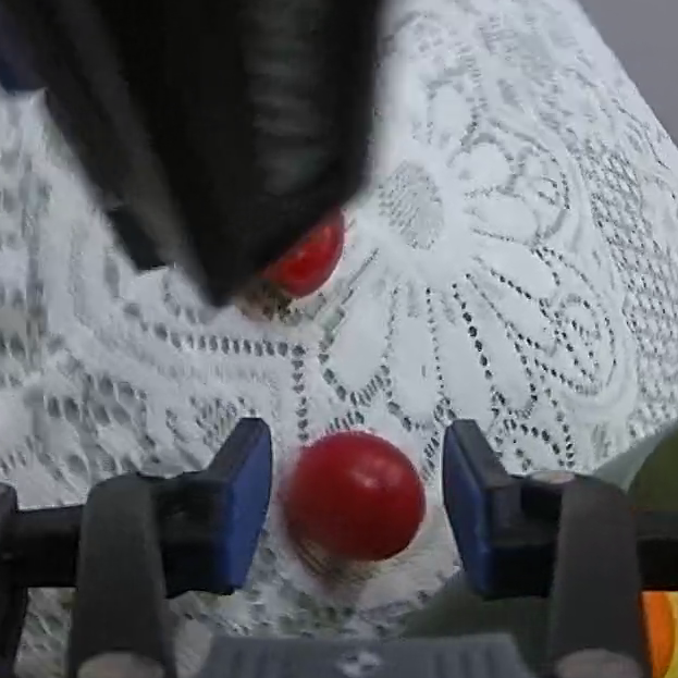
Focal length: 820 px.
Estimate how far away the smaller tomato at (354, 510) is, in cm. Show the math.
Real size ~ 3.3 cm
Endpoints: (316, 439), (382, 563)
Size in pixels = sqrt((382 - 316)**2 + (563 - 439)**2) = 140 px
Distance from the camera = focal length * real size / size in pixels = 820 * 3.3 / 140 = 19.3 cm
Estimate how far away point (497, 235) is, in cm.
30.4
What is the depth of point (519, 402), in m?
0.269
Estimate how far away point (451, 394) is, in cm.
24.8
